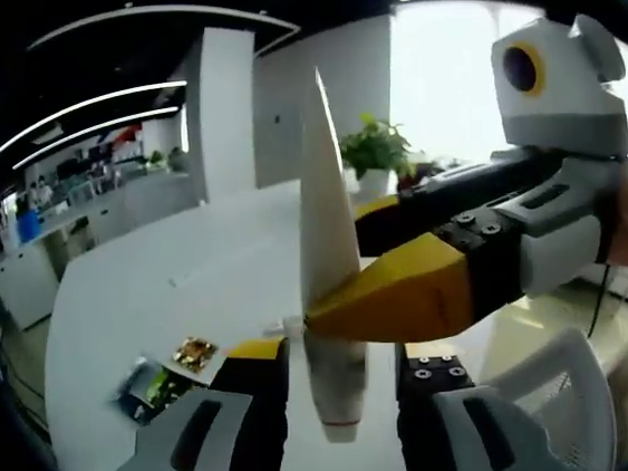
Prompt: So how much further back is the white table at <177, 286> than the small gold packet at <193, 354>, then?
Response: ~17 cm

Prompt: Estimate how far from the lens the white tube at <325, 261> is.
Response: ~7 cm

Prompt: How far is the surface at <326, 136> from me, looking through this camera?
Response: ~7 cm

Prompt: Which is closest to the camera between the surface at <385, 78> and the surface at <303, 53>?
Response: the surface at <385, 78>

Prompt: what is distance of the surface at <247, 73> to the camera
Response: ~229 cm

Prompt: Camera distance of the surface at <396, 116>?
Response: ~209 cm

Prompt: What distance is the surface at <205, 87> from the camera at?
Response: ~204 cm

